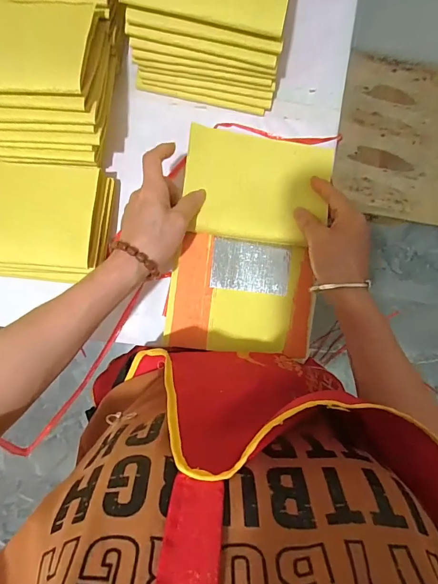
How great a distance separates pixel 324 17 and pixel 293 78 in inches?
3.65

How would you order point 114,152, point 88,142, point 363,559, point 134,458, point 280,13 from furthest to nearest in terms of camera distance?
point 114,152 > point 88,142 > point 280,13 > point 134,458 > point 363,559

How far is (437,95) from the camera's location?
1.290m

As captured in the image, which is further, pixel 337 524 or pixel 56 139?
pixel 56 139

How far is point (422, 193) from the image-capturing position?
1302mm

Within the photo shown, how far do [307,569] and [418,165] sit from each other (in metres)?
1.435

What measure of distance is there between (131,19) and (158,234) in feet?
0.735

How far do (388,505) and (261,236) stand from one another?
284 millimetres

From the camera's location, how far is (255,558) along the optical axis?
0.160 m

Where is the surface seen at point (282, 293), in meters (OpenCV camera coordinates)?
(0.070, 0.001, 0.411)

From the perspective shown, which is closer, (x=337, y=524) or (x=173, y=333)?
(x=337, y=524)

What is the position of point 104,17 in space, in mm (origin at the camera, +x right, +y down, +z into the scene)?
(-121, -292, 393)

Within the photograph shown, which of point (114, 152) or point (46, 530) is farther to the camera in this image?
point (114, 152)

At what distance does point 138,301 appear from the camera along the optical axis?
452mm

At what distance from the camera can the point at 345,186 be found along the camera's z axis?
4.281ft

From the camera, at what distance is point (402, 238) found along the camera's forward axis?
1.405 metres

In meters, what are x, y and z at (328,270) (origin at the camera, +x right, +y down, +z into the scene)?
(0.107, -0.021, 0.359)

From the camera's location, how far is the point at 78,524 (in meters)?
0.169

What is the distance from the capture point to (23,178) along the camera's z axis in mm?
413

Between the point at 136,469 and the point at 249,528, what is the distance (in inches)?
2.45

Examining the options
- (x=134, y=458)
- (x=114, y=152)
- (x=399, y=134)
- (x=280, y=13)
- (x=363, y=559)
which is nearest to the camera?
(x=363, y=559)

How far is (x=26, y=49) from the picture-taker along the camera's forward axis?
353 millimetres

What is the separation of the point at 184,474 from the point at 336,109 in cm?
45.7
